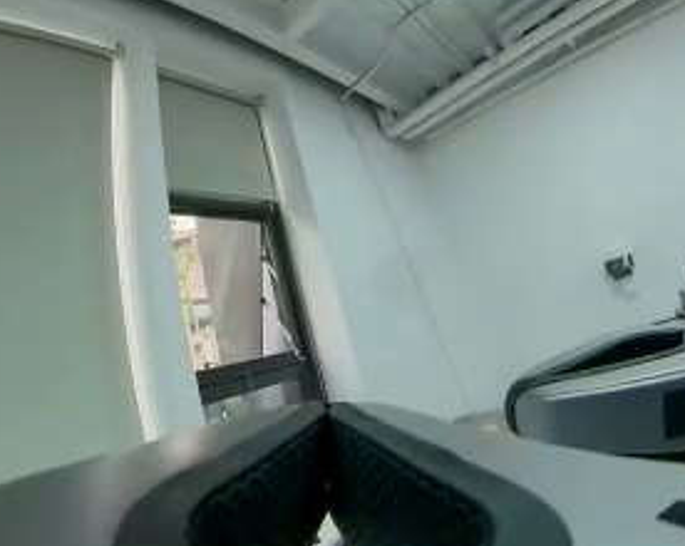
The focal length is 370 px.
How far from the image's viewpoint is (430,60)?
2434 millimetres

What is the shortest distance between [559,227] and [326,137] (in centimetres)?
165.2

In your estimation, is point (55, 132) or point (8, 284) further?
point (55, 132)

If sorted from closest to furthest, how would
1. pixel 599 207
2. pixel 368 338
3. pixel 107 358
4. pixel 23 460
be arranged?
pixel 23 460
pixel 107 358
pixel 368 338
pixel 599 207

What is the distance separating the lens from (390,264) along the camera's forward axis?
2.074m

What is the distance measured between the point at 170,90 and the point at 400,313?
161.2 centimetres

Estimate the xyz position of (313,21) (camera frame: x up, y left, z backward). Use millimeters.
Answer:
(1252, 133, -1609)

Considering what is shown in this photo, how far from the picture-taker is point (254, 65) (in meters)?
1.719

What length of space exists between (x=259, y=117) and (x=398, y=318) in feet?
4.362

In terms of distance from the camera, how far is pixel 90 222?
1.091 metres

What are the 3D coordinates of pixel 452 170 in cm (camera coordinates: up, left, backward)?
(77.8, -85.4, -274.6)

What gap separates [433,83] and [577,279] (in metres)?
1.820

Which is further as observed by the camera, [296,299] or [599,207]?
[599,207]

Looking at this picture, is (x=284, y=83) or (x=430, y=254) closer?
(x=284, y=83)

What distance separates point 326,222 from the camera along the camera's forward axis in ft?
5.777

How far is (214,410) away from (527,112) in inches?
105.12

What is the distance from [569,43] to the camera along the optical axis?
209.7 cm

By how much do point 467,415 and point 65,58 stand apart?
8.848ft

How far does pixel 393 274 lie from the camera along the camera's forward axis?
205.0 centimetres

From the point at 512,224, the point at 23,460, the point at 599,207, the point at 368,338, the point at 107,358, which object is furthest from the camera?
the point at 512,224

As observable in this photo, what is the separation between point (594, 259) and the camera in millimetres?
2211

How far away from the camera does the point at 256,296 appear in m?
1.847

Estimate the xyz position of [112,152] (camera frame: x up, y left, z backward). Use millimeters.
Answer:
(434, 857, -1204)
